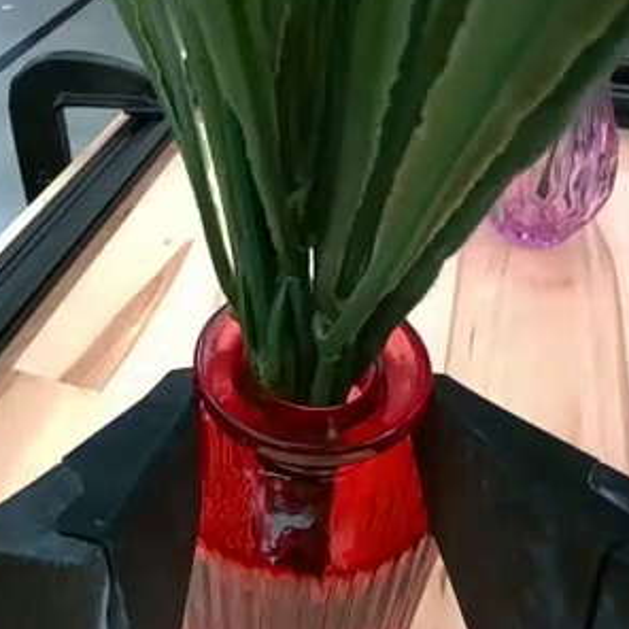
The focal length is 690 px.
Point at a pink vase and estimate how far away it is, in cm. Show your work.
Position in the image: (553, 198)
Opposite edges: (516, 241), (615, 129)
Apparent size = √((615 - 516)² + (241 - 129)²) = 149 px
True size ≈ 6.4 cm
Distance = focal length × true size / apparent size = 690 × 6.4 / 149 = 29.6 cm
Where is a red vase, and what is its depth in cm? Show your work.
Position in the image: (313, 562)
Opposite edges: (203, 488), (422, 500)
Apparent size = √((422 - 203)² + (500 - 488)²) = 219 px
True size ≈ 3.1 cm
Distance = focal length × true size / apparent size = 690 × 3.1 / 219 = 9.8 cm
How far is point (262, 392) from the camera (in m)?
0.092
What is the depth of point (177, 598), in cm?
8.7
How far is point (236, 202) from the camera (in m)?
0.077
